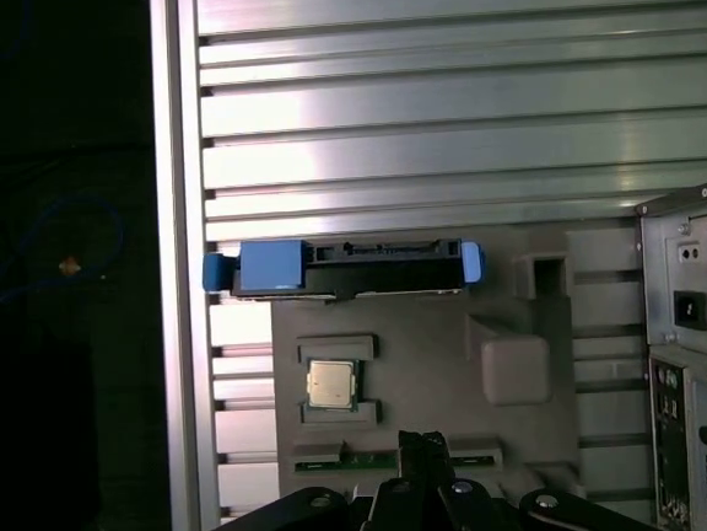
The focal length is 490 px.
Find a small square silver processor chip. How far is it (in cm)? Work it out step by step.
Pixel: (332, 377)
Opposite edges: (307, 384), (355, 384)
Size in pixels = 355 − 307 = 48 px
Physical size ≈ 3.3 cm
Depth = focal length × physical size ÷ size in pixels = 490 × 3.3 ÷ 48 = 33.7 cm
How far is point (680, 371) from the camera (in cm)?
29.9
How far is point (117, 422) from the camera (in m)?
1.206
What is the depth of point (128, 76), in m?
1.224
